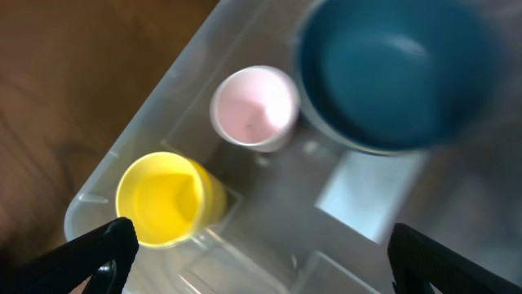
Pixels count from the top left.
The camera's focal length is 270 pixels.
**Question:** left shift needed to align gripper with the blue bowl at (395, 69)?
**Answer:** Nope

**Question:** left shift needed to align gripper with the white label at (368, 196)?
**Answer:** Nope

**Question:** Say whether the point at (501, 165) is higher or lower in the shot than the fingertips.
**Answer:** The point at (501, 165) is higher in the shot.

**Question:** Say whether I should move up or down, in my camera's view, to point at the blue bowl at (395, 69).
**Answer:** Up, toward the blue bowl at (395, 69).

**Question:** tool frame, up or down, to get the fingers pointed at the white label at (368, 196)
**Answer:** It's down.

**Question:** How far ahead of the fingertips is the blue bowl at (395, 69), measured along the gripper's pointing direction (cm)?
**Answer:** Close to 23.0 cm.

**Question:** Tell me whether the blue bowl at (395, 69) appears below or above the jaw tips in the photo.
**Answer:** The blue bowl at (395, 69) appears above the jaw tips in the photo.

